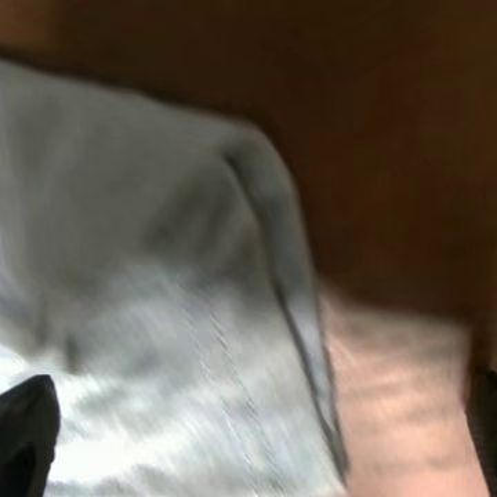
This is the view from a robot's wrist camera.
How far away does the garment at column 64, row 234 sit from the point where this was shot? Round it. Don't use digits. Nine centimetres.
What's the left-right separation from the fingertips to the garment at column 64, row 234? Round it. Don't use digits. Left four centimetres.
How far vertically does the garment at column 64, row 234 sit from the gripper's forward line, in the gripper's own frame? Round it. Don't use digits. Up three centimetres.
